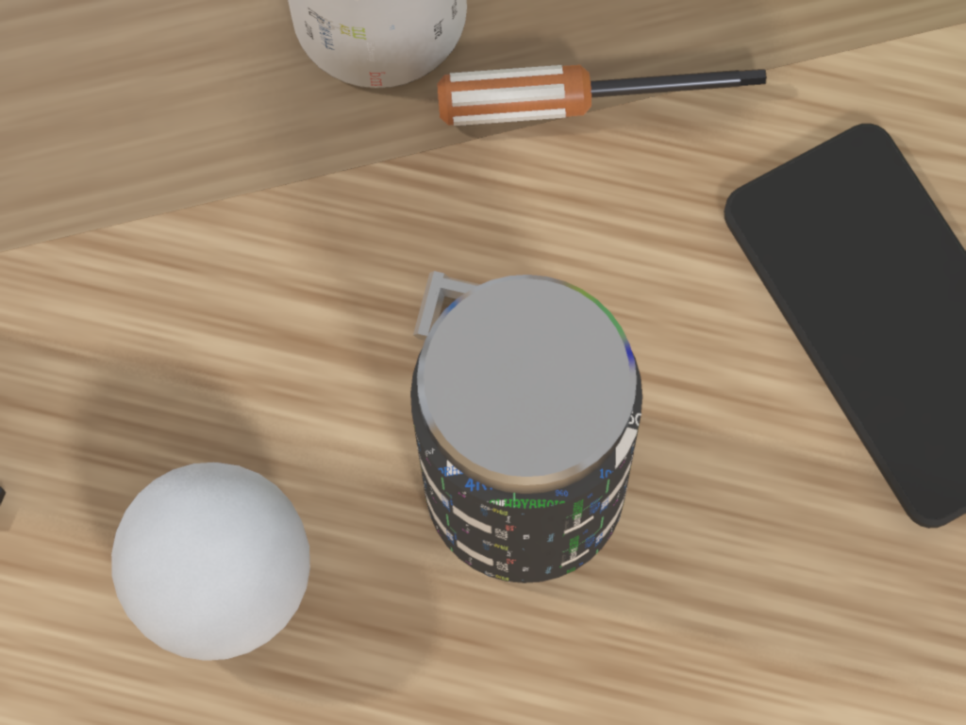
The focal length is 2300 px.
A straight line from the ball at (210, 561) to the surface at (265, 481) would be 4.0 cm long.
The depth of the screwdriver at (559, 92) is 84.1 cm.
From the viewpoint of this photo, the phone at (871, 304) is 82.8 cm away.
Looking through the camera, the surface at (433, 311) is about 83.2 cm away.
